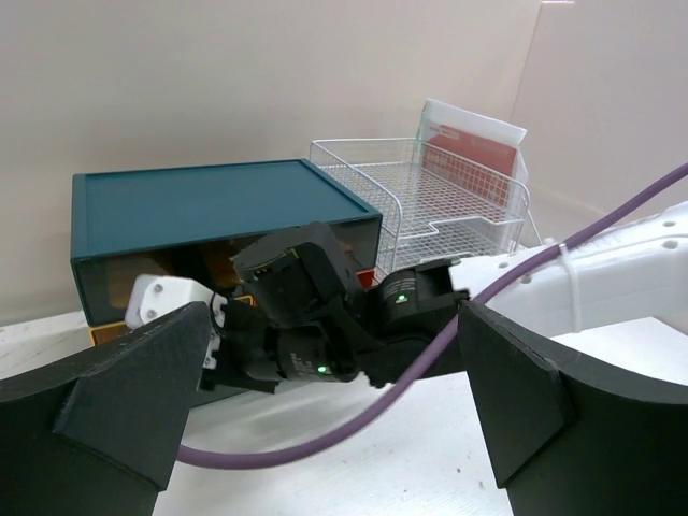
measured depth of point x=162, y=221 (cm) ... 44
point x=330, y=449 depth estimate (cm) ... 49
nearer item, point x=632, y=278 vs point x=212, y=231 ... point x=632, y=278
